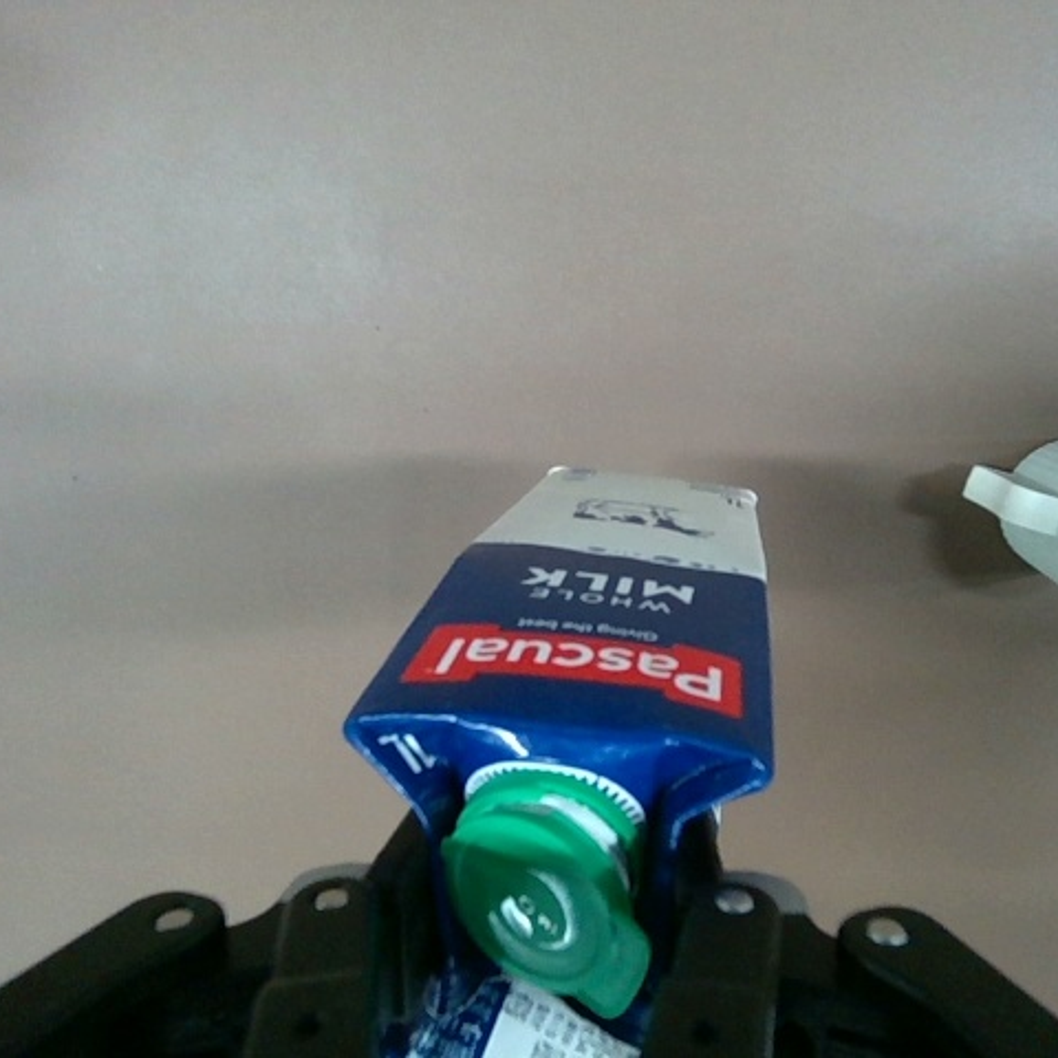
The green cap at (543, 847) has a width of 3 cm.
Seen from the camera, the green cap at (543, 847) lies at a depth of 12 cm.
